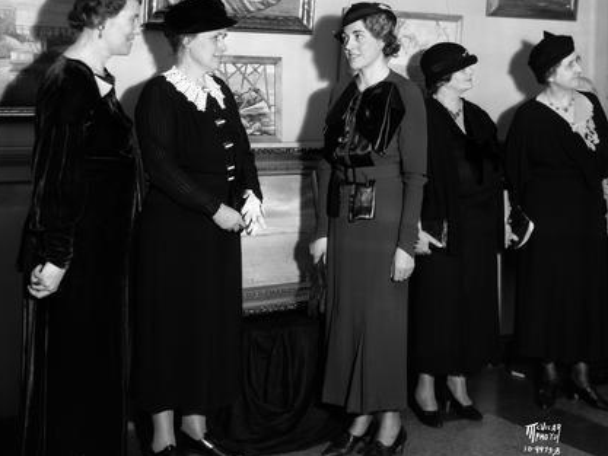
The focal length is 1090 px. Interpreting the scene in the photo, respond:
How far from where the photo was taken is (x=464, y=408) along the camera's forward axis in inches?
214

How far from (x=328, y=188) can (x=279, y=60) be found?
1.07 metres

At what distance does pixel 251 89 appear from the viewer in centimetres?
554

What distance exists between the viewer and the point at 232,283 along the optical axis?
15.3 ft

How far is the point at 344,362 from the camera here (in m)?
4.76

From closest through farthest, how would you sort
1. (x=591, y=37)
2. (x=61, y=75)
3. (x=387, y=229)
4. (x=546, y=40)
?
(x=61, y=75) → (x=387, y=229) → (x=546, y=40) → (x=591, y=37)

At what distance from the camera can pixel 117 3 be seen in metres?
3.87

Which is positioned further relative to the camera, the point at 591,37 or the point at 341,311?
the point at 591,37

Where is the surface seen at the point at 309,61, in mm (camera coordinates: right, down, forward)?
(31, -875, 5725)

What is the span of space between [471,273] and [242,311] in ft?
3.90

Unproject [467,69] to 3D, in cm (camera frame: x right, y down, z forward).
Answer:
(80, -78, 532)

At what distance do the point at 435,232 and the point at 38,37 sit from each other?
199 centimetres

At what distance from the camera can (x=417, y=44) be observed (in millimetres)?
6097

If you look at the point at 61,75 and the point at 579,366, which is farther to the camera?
the point at 579,366

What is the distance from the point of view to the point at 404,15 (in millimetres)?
6019

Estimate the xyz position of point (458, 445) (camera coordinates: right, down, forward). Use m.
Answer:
(0.71, 1.00, 5.04)

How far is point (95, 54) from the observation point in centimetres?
389

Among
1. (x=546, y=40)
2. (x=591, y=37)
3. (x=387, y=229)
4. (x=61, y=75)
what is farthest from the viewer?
(x=591, y=37)

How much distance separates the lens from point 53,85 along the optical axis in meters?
3.72

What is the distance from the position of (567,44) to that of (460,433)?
6.63 feet

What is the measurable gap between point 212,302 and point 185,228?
336 millimetres

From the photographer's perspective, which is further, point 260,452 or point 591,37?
point 591,37

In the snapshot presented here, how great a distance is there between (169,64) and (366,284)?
58.7 inches
